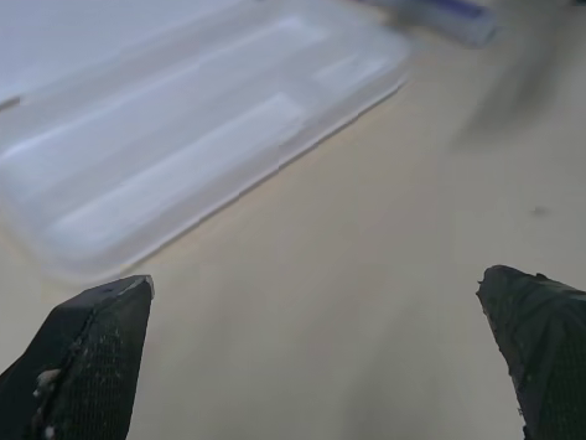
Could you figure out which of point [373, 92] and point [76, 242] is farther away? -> Point [373, 92].
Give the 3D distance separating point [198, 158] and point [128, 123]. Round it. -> Roughly 4cm.
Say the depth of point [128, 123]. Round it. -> Roughly 23cm.
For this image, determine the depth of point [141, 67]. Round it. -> Roughly 25cm.
